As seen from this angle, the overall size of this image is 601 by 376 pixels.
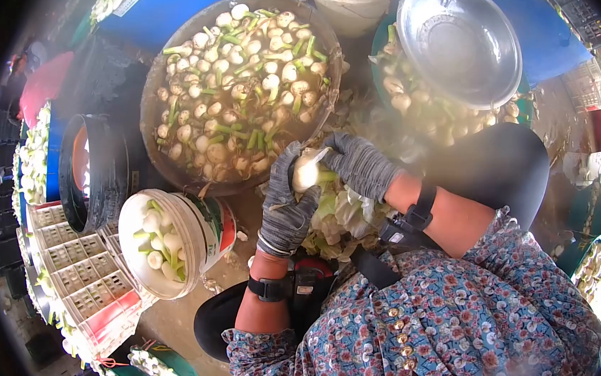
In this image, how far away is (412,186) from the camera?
0.253 m

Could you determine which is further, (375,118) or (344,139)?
(375,118)

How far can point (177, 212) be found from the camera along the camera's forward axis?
43.7 cm

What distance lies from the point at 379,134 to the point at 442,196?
15.40 inches

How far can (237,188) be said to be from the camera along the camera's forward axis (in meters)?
0.543

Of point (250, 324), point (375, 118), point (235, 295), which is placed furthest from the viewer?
point (375, 118)

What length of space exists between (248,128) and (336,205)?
0.296m

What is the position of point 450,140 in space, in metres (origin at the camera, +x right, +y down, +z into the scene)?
(0.372, -0.121, 0.446)

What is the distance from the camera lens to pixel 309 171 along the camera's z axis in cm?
30.6

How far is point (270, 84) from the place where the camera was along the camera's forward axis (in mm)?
517

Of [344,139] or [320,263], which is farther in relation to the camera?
[320,263]

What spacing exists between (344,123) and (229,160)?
0.338 metres

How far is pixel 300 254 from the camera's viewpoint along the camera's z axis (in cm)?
64.7

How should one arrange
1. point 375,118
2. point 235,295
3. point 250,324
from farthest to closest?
point 375,118
point 235,295
point 250,324

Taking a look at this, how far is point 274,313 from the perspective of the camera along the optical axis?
0.282 m

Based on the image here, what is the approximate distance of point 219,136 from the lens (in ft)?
1.784

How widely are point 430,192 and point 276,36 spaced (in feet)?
1.805

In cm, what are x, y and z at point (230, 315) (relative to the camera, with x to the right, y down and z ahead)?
(-13.3, 23.2, 34.1)

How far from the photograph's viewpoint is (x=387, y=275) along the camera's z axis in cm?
26.5

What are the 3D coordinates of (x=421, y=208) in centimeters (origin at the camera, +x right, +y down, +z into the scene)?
(15.4, 2.5, 24.9)

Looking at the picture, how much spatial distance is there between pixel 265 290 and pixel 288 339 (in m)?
0.096

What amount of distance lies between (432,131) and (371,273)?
38.4cm
